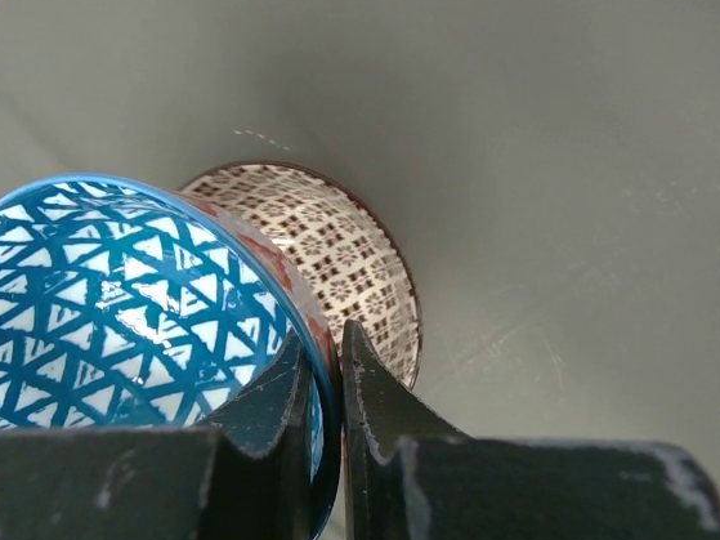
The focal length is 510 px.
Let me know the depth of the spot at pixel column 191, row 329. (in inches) about 6.6 in
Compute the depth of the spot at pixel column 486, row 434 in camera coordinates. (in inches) about 9.1 in
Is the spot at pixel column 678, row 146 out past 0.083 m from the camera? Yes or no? yes
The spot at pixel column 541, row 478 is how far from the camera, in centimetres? about 3.3 cm
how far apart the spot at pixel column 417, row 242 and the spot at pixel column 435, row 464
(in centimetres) about 19.1 cm
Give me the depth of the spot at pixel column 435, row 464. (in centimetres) about 3.3 cm
